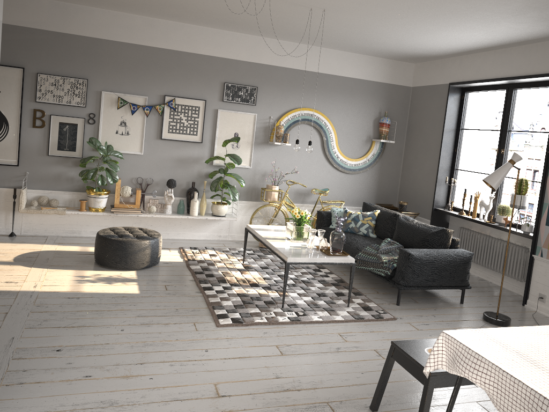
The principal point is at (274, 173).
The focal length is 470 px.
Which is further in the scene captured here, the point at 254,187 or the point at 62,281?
the point at 254,187

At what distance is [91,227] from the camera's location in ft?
21.0

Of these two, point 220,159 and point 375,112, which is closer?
point 220,159

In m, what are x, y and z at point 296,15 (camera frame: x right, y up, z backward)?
(0.25, 1.80, -5.40)

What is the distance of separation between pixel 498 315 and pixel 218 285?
9.40 ft

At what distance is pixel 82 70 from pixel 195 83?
4.82ft

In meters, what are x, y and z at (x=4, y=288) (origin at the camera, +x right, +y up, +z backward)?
(-2.43, -1.04, -4.27)

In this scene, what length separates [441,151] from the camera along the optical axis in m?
6.91

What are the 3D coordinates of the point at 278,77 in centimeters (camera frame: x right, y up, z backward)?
(6, 142, -700)

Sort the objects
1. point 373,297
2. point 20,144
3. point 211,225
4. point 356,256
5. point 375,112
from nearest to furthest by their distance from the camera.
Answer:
point 373,297 → point 356,256 → point 20,144 → point 211,225 → point 375,112

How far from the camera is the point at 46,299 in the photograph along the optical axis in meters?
4.14

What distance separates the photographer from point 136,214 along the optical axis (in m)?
6.27

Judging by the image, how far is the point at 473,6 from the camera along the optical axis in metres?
4.40

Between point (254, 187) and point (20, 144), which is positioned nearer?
point (20, 144)

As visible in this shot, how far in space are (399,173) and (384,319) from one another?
3.82 meters

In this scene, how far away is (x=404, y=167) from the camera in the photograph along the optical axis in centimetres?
779

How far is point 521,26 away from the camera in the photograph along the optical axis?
4868 millimetres

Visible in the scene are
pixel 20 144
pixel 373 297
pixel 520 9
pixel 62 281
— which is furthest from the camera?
pixel 20 144

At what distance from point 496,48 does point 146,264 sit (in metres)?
5.00

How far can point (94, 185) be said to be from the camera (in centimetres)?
635

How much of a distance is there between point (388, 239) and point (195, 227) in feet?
9.10

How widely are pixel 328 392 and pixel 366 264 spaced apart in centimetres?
239

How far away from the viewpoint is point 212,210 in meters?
6.70
